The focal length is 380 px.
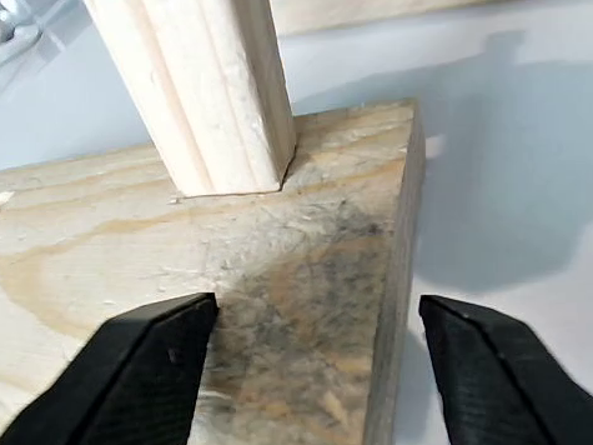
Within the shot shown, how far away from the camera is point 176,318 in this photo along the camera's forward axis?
77 millimetres

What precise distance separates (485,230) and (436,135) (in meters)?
0.055

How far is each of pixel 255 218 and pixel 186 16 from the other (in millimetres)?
54

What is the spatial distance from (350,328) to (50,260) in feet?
0.392

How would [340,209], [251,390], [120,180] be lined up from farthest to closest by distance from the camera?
[120,180], [340,209], [251,390]

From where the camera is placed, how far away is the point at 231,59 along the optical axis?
10.9 cm

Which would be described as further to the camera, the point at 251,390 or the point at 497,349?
the point at 251,390

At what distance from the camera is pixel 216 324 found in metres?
0.098

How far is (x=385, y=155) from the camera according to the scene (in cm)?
11.8

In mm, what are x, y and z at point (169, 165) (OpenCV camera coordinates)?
(-42, -18, 132)

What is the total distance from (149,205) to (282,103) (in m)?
0.061

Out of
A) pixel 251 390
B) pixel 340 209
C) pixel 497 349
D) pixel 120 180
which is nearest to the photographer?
pixel 497 349

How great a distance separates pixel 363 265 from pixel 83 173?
0.466 feet

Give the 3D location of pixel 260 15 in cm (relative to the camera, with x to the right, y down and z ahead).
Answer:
(-0.9, -5.4, 11.1)

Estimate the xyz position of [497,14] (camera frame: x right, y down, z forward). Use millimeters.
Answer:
(104, -106, 210)

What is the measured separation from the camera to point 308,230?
0.108 metres

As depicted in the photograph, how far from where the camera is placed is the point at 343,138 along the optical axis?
0.423 feet

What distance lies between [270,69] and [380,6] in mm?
154

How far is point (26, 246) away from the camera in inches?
6.17

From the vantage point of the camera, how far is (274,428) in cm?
7.5

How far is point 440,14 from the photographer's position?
0.229m

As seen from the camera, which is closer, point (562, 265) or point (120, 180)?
point (562, 265)

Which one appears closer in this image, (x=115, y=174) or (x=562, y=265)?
(x=562, y=265)
